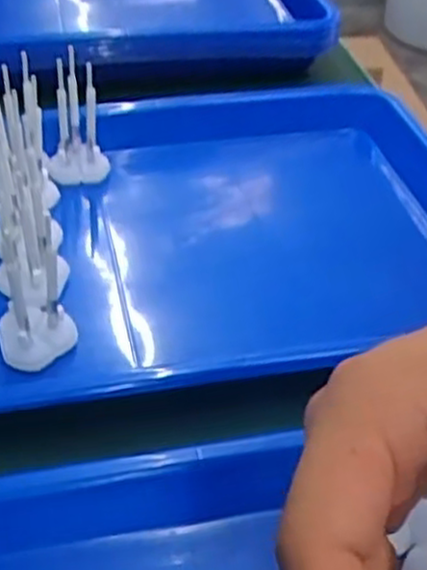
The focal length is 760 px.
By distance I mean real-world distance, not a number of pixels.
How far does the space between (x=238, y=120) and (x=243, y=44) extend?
8.5 cm

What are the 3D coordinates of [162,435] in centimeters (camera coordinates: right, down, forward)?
(-2.4, 7.0, 35.1)

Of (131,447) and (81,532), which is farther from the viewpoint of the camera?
(131,447)

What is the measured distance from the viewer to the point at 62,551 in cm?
28.5

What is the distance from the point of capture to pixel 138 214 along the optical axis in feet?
1.482

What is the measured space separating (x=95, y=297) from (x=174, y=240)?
63 millimetres

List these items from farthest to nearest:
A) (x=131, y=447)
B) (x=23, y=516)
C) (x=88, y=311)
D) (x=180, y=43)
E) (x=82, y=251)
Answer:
(x=180, y=43) → (x=82, y=251) → (x=88, y=311) → (x=131, y=447) → (x=23, y=516)

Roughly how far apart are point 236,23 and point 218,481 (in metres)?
0.660

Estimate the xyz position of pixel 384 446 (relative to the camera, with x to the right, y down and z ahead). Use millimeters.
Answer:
(40, 38, 181)

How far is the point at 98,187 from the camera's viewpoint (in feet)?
1.588

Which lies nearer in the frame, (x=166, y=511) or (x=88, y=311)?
(x=166, y=511)

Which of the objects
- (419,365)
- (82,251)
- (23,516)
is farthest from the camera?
(82,251)

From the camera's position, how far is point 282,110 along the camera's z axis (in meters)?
0.522

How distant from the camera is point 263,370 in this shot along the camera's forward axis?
0.338 meters

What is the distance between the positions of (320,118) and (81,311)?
235mm

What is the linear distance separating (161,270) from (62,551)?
0.177 metres

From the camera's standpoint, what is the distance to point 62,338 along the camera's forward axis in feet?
1.177

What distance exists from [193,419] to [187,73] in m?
0.320

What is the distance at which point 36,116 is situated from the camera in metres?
0.432

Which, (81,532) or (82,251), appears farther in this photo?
(82,251)

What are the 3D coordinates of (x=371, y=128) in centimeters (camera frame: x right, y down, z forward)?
(10.7, -10.6, 52.8)

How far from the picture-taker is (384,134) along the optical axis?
0.526 meters

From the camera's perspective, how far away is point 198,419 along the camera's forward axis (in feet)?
1.160
